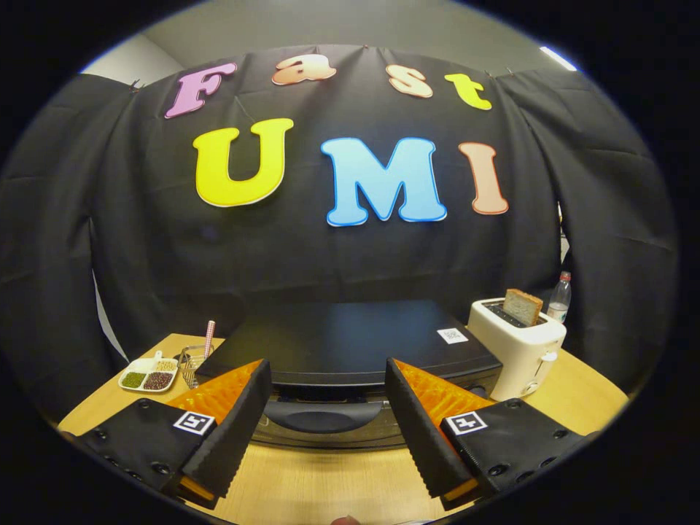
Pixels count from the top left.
Camera-to-shut toaster oven at (349, 343) range? Tell me briefly.

Roughly 0.267m.

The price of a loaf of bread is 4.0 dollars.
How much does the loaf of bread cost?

The loaf of bread costs 4.0 dollars.

From the camera, how far is the spot at (230, 386)? Tell me briefly.

Close to 0.095m.

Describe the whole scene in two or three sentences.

A wooden table stands before a black curtain decorated with colourful letters spelling "Fast UMI". On it are a large black appliance, a white toaster with bread sticking out, a bottle, a wire basket and a divided white dish of small grains or beans. Two black and orange gripper jaws reach in from the bottom of the view.

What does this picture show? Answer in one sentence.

It is a fisheye view of a gripper with two jaws in front of a wooden table holding a black oven-like appliance, a white toaster and a few small items.

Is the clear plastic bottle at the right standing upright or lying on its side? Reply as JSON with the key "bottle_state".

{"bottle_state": "upright"}

